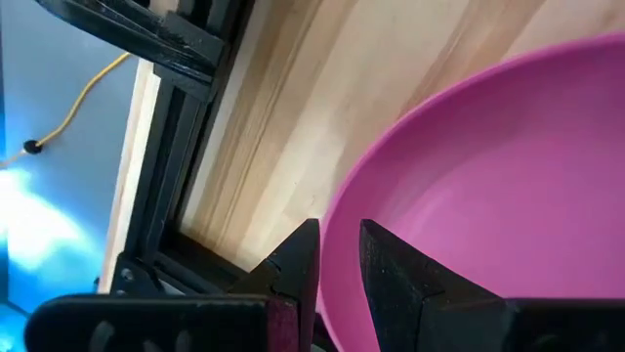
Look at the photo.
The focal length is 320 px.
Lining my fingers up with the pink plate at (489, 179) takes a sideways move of 62 mm right.
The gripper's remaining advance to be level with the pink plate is 25 mm.
